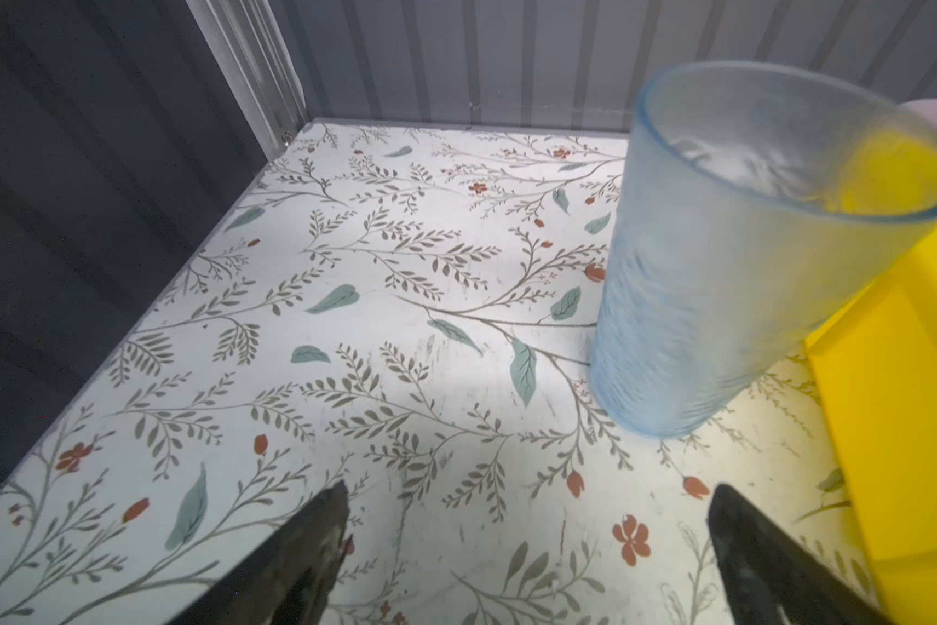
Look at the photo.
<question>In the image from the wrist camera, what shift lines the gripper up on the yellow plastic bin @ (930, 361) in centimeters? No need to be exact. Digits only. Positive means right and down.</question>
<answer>(15, -1)</answer>
